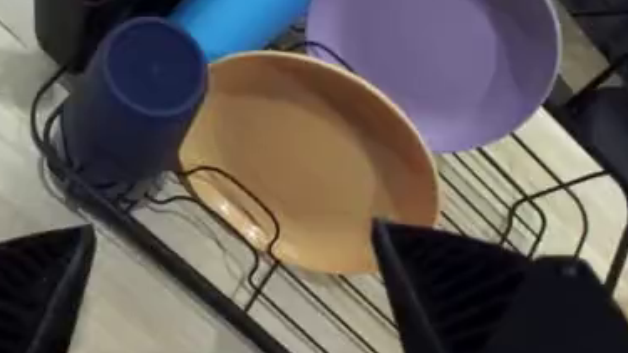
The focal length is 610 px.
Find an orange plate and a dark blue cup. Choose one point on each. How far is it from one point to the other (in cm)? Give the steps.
Orange plate: pixel (297, 126), depth ≈ 37.9 cm
Dark blue cup: pixel (134, 101), depth ≈ 28.1 cm
Offset across the image ≈ 8.6 cm
Depth offset = 37.9 - 28.1 = 9.8 cm
Distance = √(offset across the image² + depth offset²) = √(8.6² + 9.8²) = 13.0 cm
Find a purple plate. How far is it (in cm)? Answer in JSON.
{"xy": [431, 12], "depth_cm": 43.3}
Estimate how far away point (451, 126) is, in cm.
47.7
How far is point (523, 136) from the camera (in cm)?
59.6
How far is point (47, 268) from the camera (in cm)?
15.4
